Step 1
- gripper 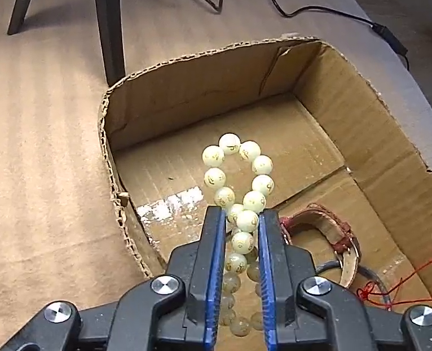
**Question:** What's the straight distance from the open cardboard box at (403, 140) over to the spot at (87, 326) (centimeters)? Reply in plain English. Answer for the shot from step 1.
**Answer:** roughly 21.2 cm

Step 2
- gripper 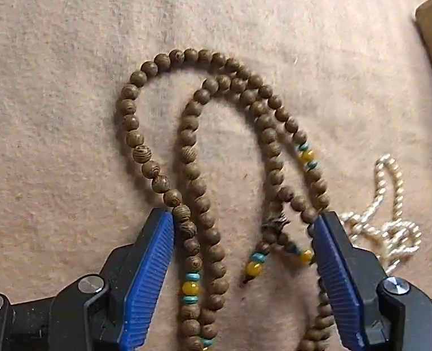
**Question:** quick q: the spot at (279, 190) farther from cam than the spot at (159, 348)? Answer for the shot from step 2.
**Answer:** Yes

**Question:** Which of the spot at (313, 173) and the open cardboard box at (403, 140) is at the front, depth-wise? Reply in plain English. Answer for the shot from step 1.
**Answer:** The open cardboard box at (403, 140) is closer.

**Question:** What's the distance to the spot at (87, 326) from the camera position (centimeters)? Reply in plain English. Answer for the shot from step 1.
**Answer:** Around 7.5 cm.

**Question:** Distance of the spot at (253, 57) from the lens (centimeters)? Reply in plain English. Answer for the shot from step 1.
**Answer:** That's 21.3 cm.

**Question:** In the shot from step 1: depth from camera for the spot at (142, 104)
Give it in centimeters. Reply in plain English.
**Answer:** About 19.5 cm.

